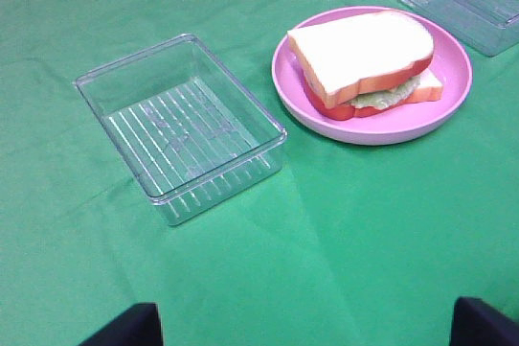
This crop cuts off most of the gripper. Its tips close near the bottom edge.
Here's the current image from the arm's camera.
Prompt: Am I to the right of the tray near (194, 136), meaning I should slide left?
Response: Yep.

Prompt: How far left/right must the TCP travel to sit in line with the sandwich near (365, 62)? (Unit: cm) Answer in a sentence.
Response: In the left-right direction, the sandwich near (365, 62) is displaced from the claw by 6.6 cm right.

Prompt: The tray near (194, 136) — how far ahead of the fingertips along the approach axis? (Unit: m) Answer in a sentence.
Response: Depth-wise, along the approach, the tray near (194, 136) lies in front of the fingers by 0.384 m.

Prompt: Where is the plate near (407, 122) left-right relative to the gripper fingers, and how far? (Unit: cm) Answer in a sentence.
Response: The horizontal offset in the image from the tool tip to the plate near (407, 122) is 11.2 cm right.

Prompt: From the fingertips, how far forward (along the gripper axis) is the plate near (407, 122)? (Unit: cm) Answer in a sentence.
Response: Moving straight along its axis, the tool tip reaches the level of the plate near (407, 122) after 38.7 cm.

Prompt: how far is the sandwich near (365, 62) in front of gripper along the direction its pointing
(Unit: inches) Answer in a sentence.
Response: The axial distance from the jaws to the sandwich near (365, 62) is 15.4 in.

